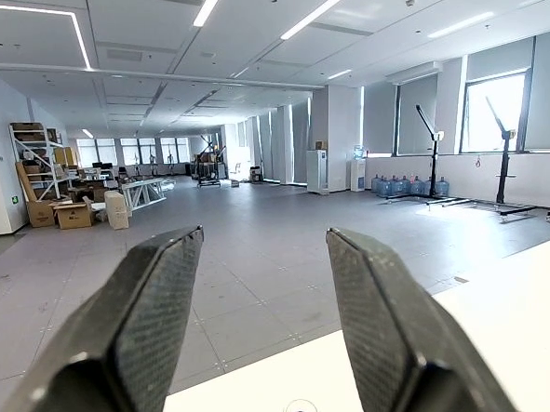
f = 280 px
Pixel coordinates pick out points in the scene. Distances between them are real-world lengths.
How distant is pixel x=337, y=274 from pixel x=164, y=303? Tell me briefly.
The straight-line distance between pixel x=164, y=303 and pixel x=337, y=274 is 50 mm.
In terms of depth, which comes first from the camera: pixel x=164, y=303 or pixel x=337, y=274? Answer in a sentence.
In this photo, of pixel x=164, y=303 and pixel x=337, y=274, the one closer to the camera is pixel x=164, y=303.
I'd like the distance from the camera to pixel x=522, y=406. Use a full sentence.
The distance from the camera to pixel x=522, y=406 comes out to 358 mm.
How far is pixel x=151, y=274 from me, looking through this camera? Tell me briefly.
Pixel x=151, y=274 has a depth from the camera of 64 mm.
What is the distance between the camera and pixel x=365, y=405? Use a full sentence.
The distance from the camera to pixel x=365, y=405 comes out to 73 mm.
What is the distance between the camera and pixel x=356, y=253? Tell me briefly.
Pixel x=356, y=253 appears at a camera distance of 74 mm.
